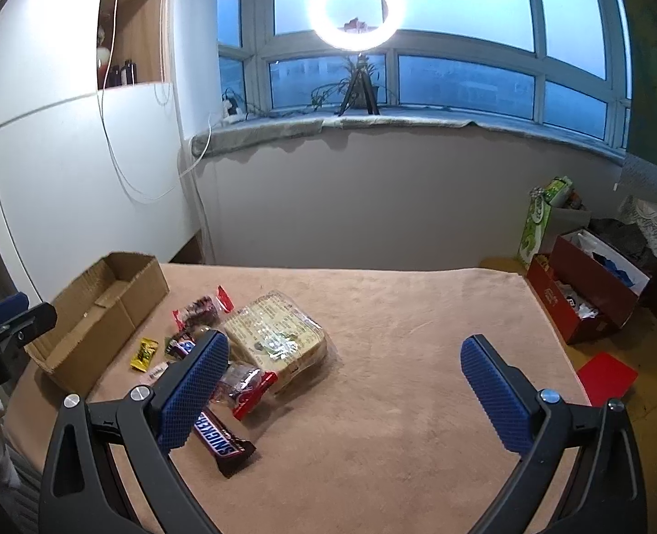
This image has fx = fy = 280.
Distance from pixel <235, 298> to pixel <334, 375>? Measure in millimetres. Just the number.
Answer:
194
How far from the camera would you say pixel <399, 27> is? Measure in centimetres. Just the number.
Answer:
102.9
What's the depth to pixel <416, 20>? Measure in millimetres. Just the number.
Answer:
988
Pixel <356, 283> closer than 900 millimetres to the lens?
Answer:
yes
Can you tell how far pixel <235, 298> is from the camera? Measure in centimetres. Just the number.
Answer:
39.3
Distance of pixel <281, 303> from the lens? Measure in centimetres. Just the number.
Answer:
31.9
